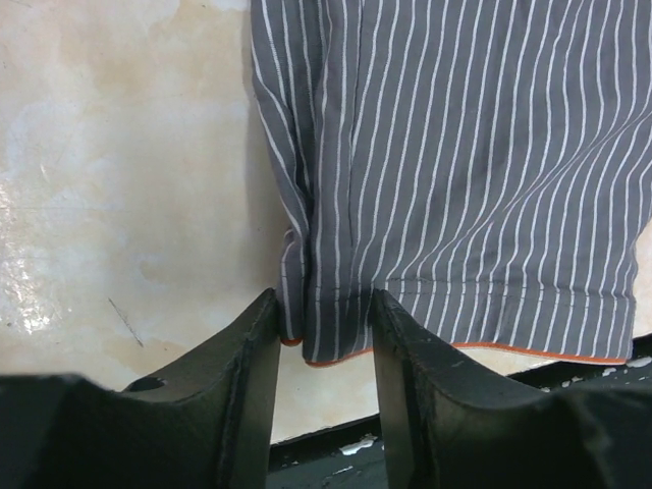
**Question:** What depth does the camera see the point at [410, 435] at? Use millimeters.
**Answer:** 80 millimeters

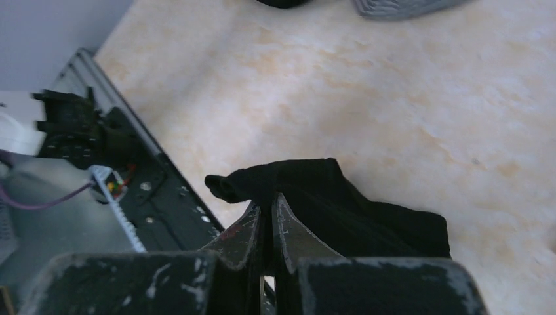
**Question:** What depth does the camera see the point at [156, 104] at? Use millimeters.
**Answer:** 492 millimeters

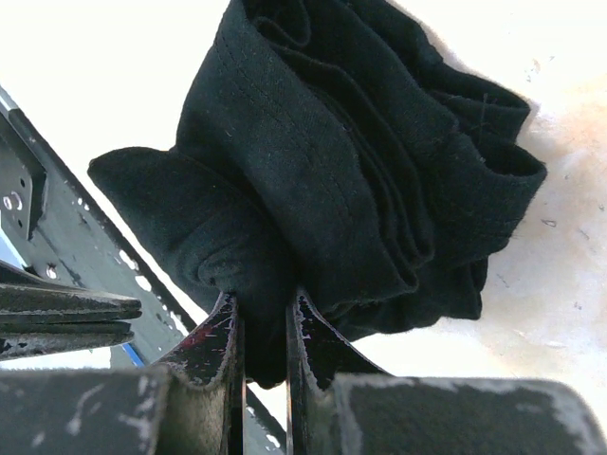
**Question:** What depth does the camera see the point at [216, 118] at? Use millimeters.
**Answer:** 121 millimeters

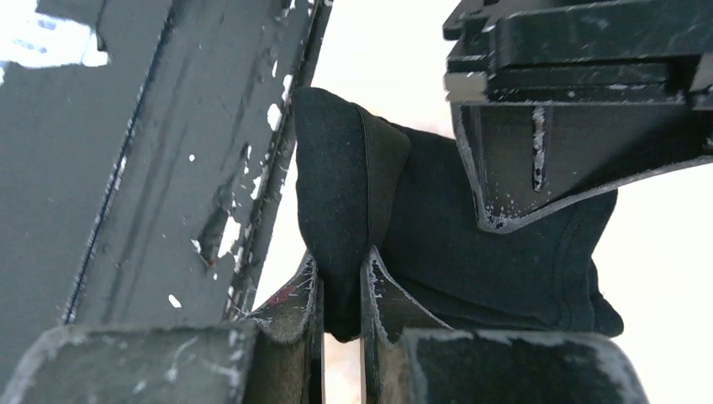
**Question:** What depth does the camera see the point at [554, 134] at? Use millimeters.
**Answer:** 112 millimeters

